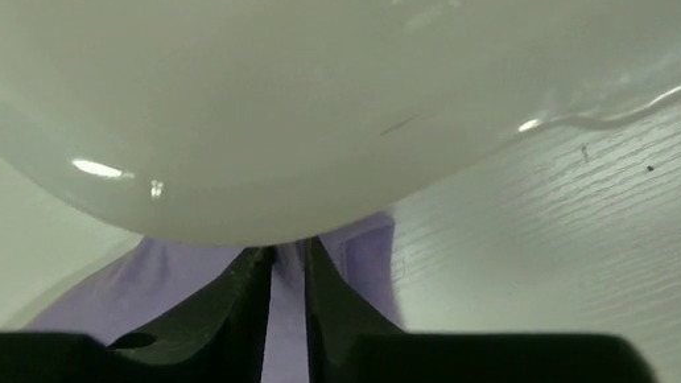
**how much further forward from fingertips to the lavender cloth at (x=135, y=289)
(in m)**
~0.013 m

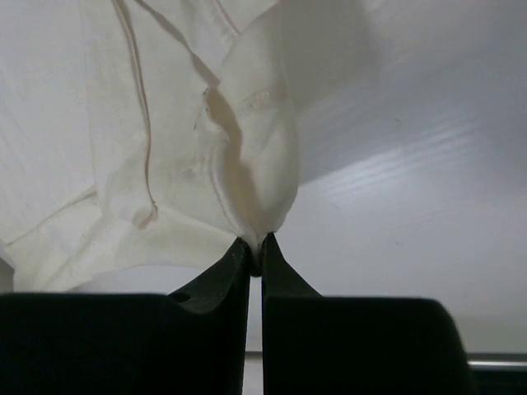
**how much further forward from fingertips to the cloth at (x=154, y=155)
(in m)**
~0.104 m

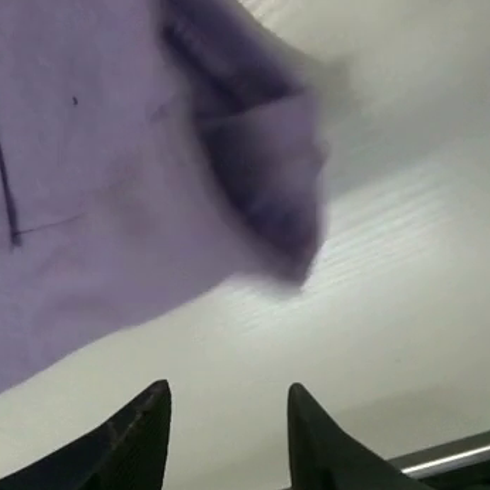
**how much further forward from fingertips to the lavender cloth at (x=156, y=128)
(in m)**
~0.126 m

